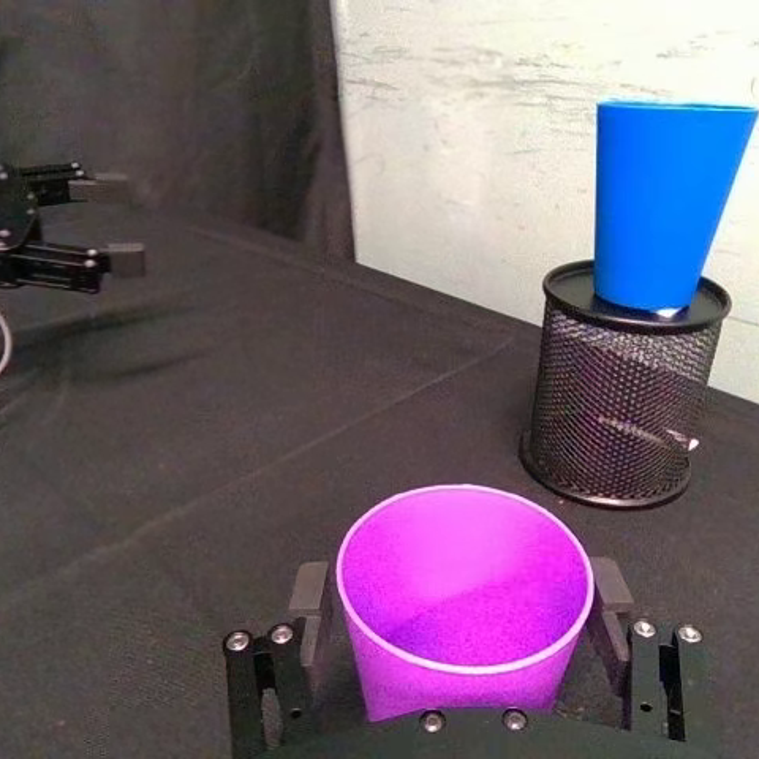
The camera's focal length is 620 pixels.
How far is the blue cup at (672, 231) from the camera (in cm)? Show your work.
Physical span ≈ 8.3 cm
Endpoints: (670, 306), (678, 104)
Span in the image = √((678 − 670)² + (306 − 104)²) = 202 px
Depth = focal length × physical span ÷ span in the image = 620 × 8.3 ÷ 202 = 25.5 cm
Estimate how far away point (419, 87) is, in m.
0.878
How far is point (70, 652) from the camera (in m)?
0.226
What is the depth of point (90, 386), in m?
0.404
